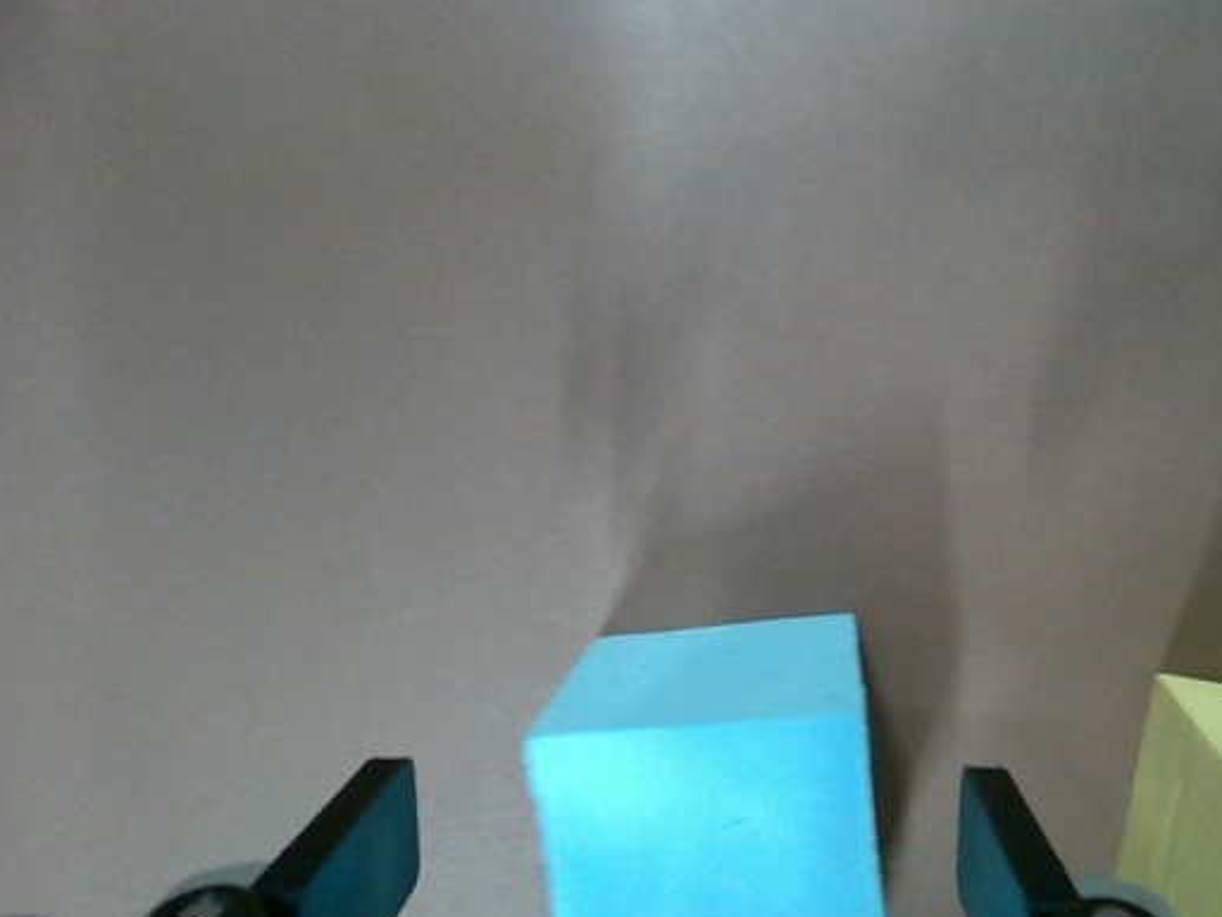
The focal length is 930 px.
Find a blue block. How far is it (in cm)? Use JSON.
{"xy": [701, 782], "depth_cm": 15.3}
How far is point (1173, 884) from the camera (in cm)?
17.9
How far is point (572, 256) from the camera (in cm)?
20.6
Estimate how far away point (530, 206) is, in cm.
20.5
